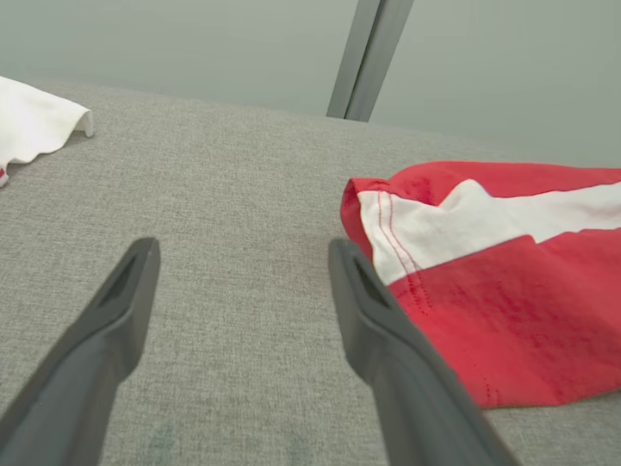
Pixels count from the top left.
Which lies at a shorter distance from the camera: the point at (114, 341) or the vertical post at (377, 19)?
The point at (114, 341)
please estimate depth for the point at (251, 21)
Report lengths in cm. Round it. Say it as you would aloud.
Sixty centimetres
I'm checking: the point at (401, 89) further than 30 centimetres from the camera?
Yes
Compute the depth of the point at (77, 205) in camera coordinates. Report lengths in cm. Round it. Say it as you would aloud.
Twenty-two centimetres
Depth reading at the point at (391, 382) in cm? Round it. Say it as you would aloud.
Eight centimetres
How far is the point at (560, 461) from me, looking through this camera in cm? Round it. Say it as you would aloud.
Eighteen centimetres
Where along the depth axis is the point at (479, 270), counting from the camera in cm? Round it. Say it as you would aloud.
Twenty centimetres
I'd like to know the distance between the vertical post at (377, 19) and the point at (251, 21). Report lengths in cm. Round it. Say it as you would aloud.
Nineteen centimetres
